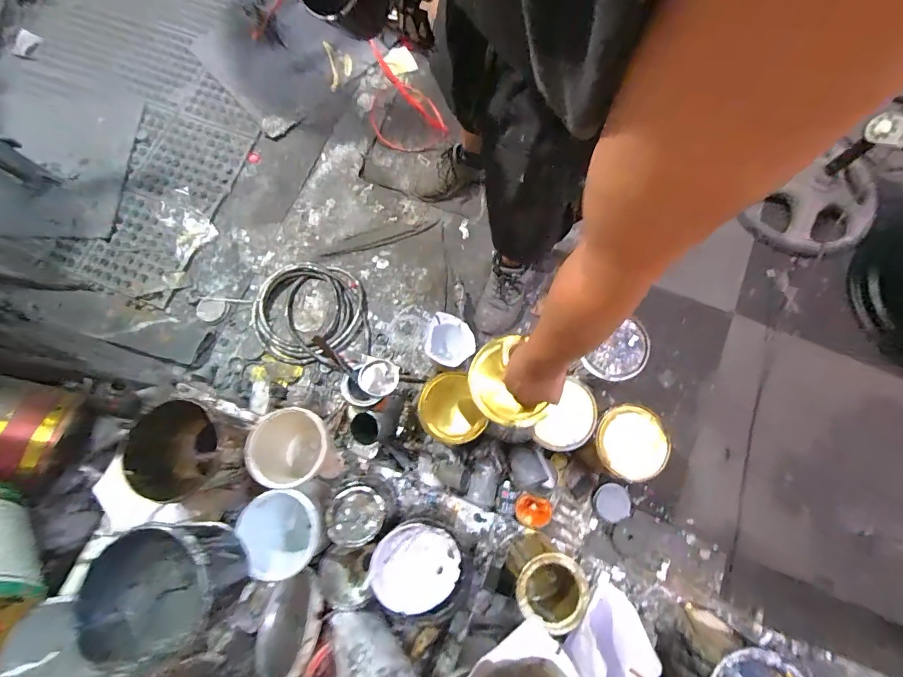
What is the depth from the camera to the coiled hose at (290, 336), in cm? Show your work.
Edges: (251, 318), (369, 318)
True size across the line of sight ≈ 34.4 cm
Size in pixels = 369 - 251 = 118 px
Focal length ≈ 400 px
Depth = focal length × true size / size in pixels = 400 × 34.4 / 118 = 116.6 cm
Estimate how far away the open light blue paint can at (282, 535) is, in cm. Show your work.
Edges: (277, 489), (277, 581)
True size across the line of sight ≈ 11.2 cm
Size in pixels = 581 - 489 = 92 px
Depth = focal length × true size / size in pixels = 400 × 11.2 / 92 = 48.7 cm
